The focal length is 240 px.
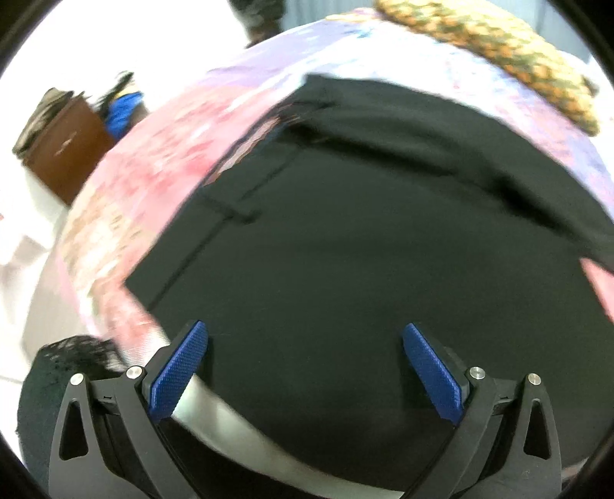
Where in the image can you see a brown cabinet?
[65,150]

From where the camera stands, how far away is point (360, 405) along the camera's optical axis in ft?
0.326

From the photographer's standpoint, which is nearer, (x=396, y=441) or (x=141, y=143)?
(x=396, y=441)

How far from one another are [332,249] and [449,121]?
18.7cm

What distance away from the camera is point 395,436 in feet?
0.292

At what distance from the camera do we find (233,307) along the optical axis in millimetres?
127

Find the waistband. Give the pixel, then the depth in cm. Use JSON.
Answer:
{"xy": [245, 169], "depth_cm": 17.5}

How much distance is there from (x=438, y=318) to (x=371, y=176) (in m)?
0.103

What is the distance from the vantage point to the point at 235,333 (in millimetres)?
121

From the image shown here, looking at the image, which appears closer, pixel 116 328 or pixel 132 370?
pixel 132 370

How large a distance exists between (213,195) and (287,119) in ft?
0.360

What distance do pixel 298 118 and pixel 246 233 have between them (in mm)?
129

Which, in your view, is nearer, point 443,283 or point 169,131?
point 443,283

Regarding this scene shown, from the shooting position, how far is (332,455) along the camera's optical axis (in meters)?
0.088

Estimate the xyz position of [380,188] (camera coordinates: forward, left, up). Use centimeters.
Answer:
(14.9, -5.1, 4.4)

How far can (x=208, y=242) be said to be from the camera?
0.147 m

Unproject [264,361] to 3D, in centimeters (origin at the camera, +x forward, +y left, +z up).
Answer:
(11.3, 2.0, -5.5)

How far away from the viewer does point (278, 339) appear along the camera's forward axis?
0.385 ft

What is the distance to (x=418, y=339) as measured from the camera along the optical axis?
9.0cm

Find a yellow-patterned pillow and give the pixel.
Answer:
[501,61]
